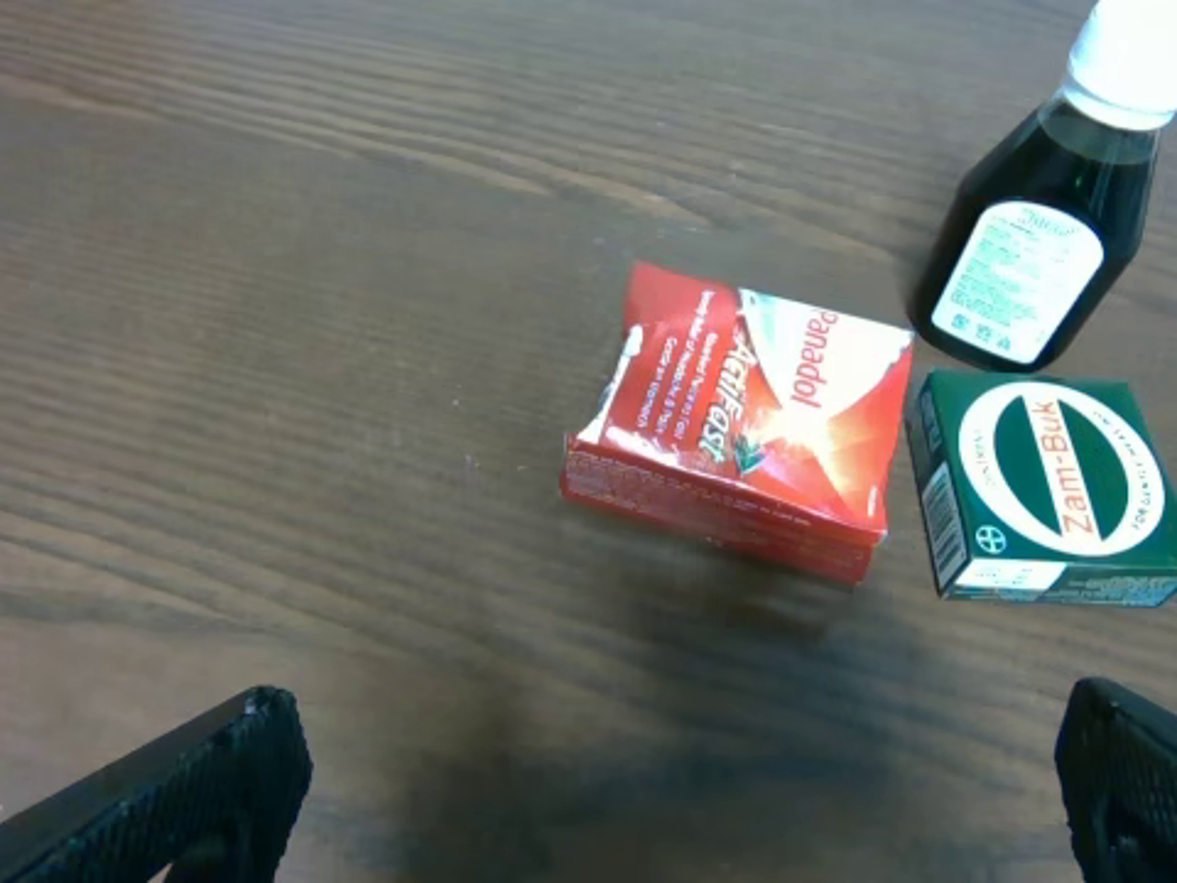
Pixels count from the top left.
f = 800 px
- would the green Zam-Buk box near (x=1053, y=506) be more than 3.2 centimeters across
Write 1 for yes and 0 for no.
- 1
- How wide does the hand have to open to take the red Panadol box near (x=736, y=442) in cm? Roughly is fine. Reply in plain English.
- 8 centimeters
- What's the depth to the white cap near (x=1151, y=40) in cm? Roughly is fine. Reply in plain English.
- Close to 19 centimeters.
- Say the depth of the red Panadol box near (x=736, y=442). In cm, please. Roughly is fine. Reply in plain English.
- The depth is 21 centimeters.
